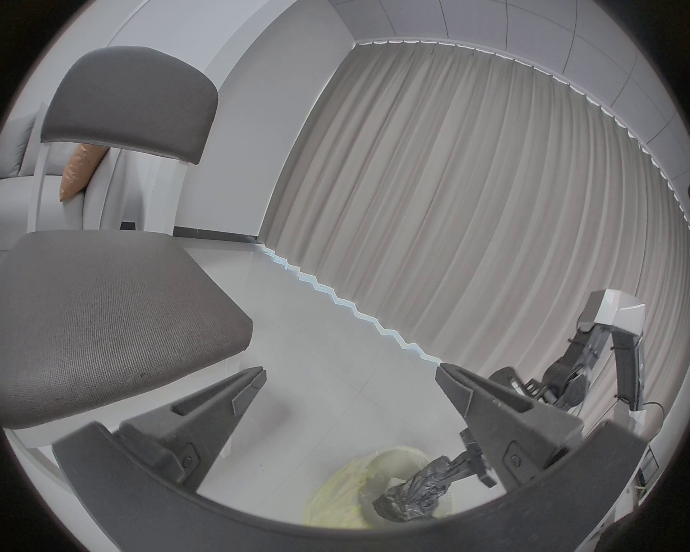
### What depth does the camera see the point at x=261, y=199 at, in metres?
Depth: 1.777 m.

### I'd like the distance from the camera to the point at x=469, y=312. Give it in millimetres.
Roughly 1107 mm.

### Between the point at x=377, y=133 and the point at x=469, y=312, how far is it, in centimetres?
Straight line: 162.1 cm.

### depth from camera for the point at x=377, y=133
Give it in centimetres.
136.5 cm, roughly.

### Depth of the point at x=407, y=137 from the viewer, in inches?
48.6 in from the camera.

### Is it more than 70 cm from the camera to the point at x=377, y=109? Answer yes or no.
yes

